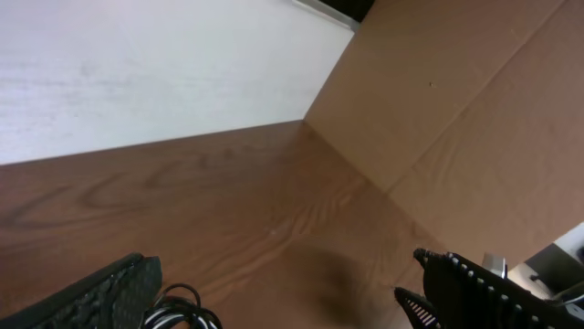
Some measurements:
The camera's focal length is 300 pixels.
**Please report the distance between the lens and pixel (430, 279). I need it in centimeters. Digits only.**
9.2

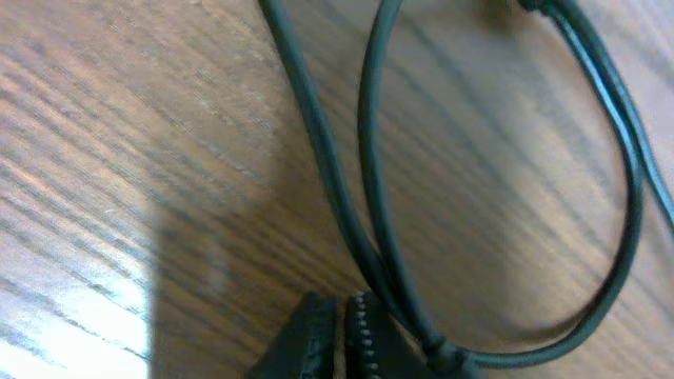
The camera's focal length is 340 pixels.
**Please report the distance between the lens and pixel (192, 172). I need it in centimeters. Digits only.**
9.3

